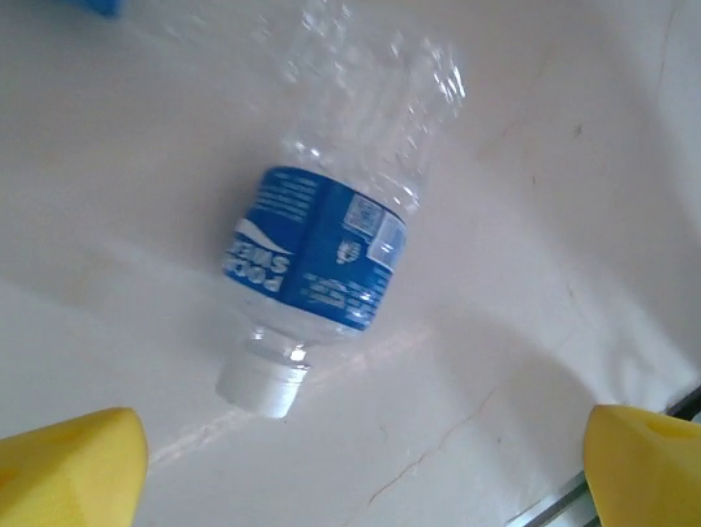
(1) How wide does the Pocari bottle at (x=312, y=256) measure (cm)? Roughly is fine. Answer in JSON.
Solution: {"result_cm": 6}
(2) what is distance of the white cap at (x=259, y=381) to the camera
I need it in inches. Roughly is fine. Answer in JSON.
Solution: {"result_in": 7}
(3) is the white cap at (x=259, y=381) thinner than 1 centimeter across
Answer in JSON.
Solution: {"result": false}
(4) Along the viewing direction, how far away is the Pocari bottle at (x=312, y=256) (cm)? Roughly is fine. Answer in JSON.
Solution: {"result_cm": 17}
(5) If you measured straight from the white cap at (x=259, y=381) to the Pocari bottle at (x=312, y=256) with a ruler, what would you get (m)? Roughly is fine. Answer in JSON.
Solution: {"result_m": 0.05}
